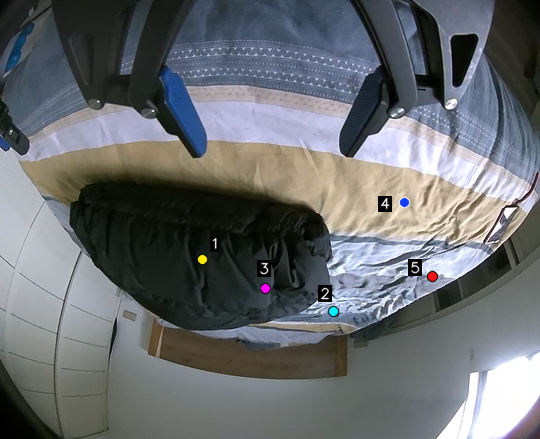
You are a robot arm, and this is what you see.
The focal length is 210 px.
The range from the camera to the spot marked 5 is 23.3 inches.
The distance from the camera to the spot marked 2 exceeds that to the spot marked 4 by 28.0 inches.
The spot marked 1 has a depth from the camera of 10.5 inches.
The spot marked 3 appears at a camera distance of 11.9 inches.
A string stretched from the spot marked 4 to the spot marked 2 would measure 36.2 inches.
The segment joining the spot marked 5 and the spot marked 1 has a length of 31.6 inches.
